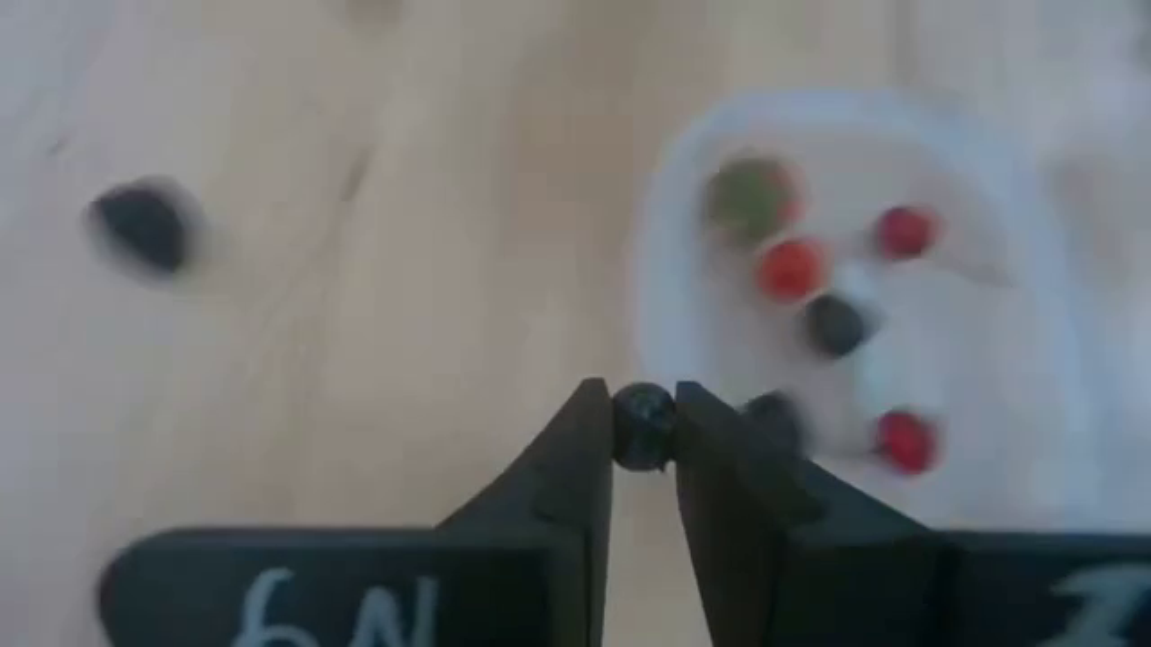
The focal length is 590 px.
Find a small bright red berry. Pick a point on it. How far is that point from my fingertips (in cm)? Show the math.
Where the fingertips would meet: pixel (634, 424), depth ≈ 10.9 cm
Small bright red berry: pixel (909, 434), depth ≈ 22.0 cm
Ahead = object depth - fingertip depth = 22.0 - 10.9 = 11.1 cm
Right of the fingertips ≈ 11.5 cm
Down from the fingertips ≈ 2.3 cm
Straight-line distance = √(ahead² + right² + down²) = √(11.1² + 11.5² + 2.3²) = 16.1 cm
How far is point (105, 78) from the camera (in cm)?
18.6
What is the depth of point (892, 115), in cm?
27.7
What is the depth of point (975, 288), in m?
0.26
